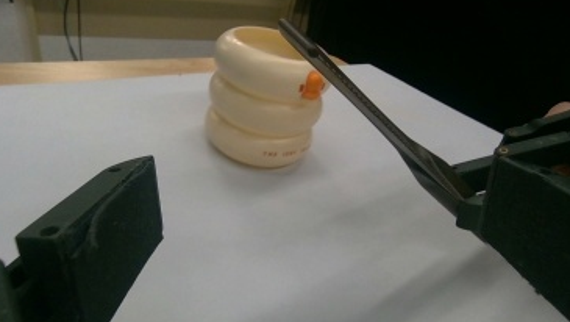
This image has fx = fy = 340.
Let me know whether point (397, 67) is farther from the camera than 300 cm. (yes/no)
no
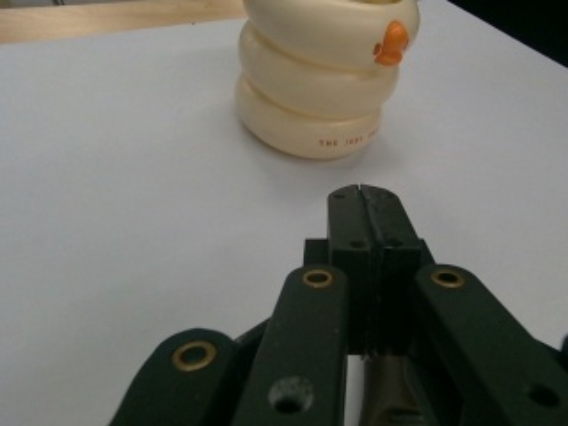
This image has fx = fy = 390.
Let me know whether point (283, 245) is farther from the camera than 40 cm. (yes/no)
no
